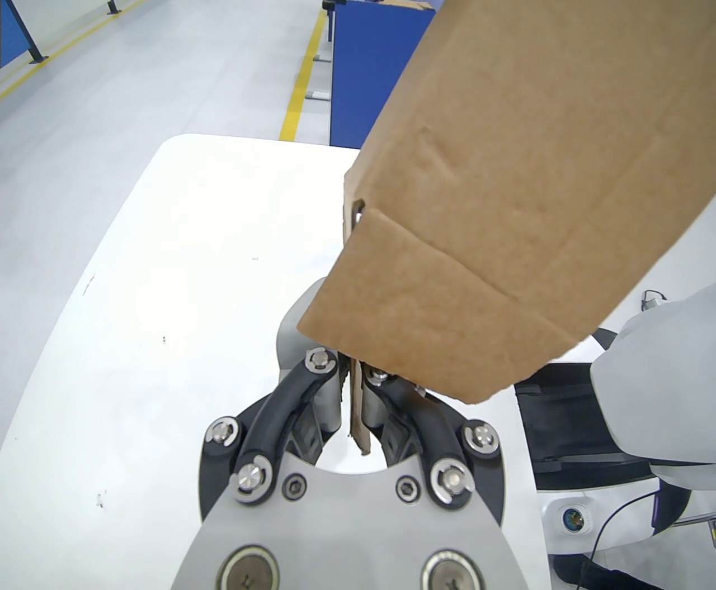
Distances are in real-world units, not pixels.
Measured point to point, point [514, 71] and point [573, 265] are 4.5 cm apart.
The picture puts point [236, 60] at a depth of 219.5 cm.
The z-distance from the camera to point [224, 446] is 7.0 cm.
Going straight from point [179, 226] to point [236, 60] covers 275.6 cm.
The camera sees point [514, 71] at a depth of 4.7 cm.
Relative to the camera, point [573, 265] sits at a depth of 6.4 cm.
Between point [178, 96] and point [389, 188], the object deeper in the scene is point [178, 96].
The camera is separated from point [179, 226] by 41.1 cm.
